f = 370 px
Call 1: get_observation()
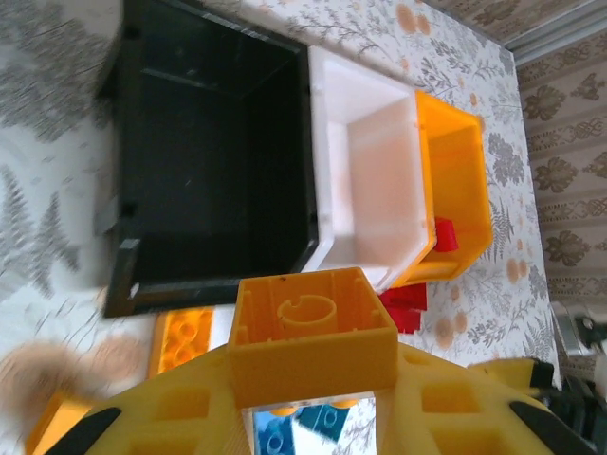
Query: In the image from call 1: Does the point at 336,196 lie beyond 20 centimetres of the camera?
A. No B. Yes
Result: B
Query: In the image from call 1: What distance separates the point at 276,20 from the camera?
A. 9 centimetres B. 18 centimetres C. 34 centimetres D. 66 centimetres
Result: C
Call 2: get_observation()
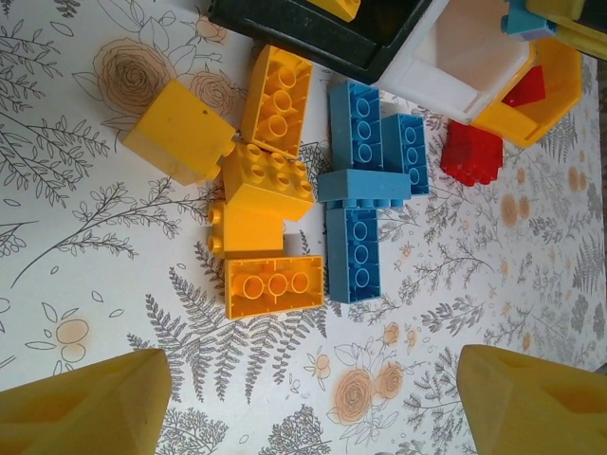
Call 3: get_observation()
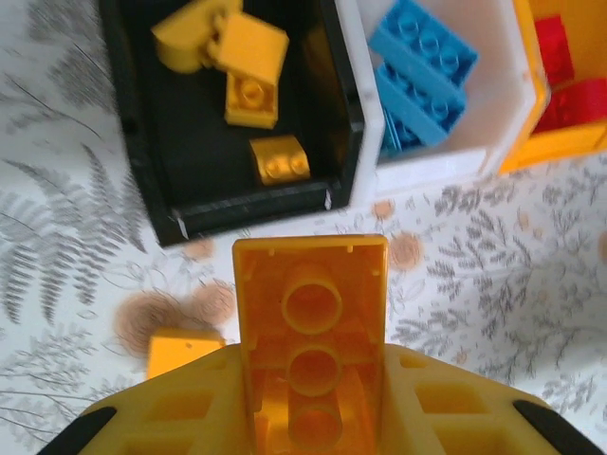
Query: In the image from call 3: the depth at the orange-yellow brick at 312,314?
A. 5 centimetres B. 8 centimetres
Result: B
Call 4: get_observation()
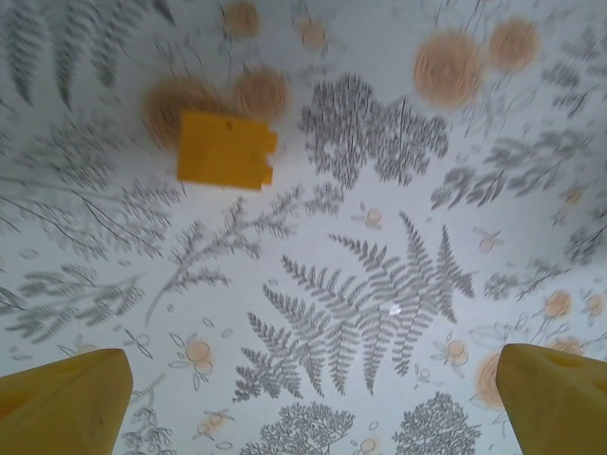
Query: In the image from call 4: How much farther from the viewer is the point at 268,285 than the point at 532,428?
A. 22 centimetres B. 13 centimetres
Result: B
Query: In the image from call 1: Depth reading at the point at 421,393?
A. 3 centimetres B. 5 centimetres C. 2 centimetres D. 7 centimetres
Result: D
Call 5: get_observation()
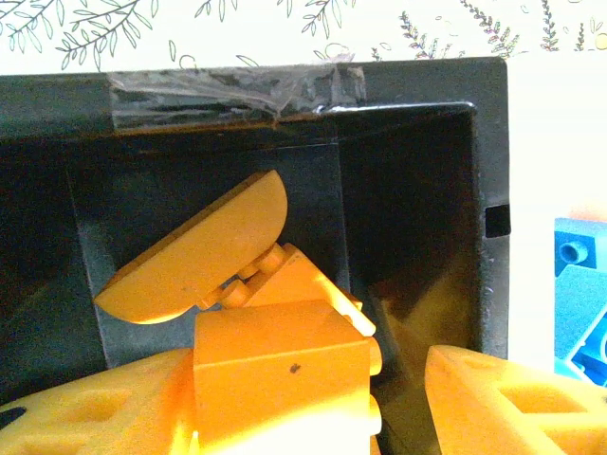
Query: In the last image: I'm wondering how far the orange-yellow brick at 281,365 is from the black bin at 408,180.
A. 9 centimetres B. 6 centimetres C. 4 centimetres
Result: B
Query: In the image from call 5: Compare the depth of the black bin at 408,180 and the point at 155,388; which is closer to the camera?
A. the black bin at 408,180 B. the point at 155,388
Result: B
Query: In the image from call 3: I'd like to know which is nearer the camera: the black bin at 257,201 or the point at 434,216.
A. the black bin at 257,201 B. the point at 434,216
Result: A
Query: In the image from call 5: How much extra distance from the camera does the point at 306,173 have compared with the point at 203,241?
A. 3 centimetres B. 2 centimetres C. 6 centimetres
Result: A
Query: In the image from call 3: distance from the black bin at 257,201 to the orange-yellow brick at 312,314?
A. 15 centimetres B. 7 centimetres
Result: A
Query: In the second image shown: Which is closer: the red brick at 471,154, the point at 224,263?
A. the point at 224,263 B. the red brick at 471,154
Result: A
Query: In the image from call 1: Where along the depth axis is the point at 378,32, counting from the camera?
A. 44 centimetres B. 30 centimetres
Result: A
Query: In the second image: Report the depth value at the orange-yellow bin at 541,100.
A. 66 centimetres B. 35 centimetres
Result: B
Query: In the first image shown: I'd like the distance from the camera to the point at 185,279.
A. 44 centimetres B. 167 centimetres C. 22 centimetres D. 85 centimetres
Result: C
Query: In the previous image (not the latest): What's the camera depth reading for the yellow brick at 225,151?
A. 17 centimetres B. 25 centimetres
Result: A
